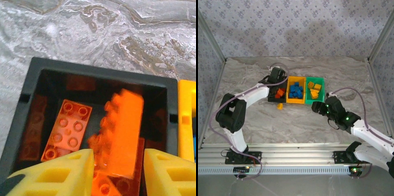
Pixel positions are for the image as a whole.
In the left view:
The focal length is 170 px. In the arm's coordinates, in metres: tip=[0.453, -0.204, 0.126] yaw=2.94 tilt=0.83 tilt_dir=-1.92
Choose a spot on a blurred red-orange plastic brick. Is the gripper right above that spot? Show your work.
Blurred red-orange plastic brick: pixel (122, 120)
Where the gripper would land: (111, 159)
Offset right in the image ≈ 0.009 m
Offset up in the image ≈ 0.028 m
Image right, in the arm's axes = (cos(yaw), sin(yaw)) = (cos(2.94), sin(2.94)) = (-0.980, 0.200)
Image up, in the arm's axes = (-sin(yaw), cos(yaw)) = (-0.200, -0.980)
Move = offset right * image right + offset up * image up = 0.009 * (-0.980, 0.200) + 0.028 * (-0.200, -0.980) = (-0.014, -0.026) m
New position = tip + move = (0.453, -0.204) + (-0.014, -0.026) = (0.439, -0.230) m
Distance to move = sqrt((-0.014)^2 + (-0.026)^2) = 0.030 m
Lined up (within 0.02 m)? 0.030 >= 0.02, so no
